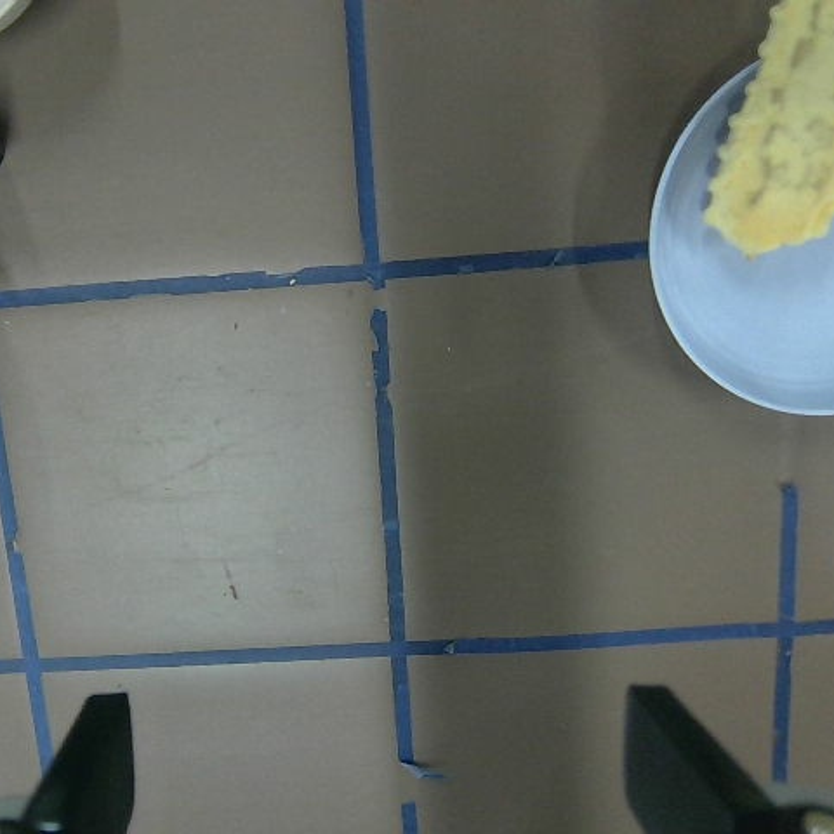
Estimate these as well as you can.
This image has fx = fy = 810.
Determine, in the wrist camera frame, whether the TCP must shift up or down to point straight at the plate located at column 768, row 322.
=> Up
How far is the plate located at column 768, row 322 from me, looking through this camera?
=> 0.460 m
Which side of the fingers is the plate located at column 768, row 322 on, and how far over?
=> 0.248 m to the right
